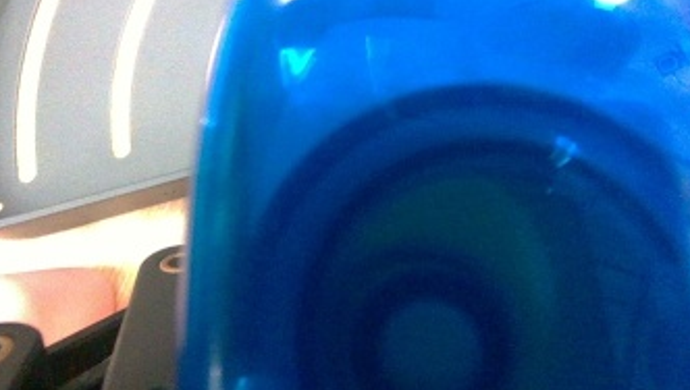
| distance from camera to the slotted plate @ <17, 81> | 187 mm |
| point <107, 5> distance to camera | 193 mm |
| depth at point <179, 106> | 192 mm |
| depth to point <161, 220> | 188 mm |
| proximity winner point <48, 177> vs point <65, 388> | point <65, 388> |
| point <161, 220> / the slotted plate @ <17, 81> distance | 89 mm |
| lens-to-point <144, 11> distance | 195 mm |
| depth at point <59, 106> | 188 mm |
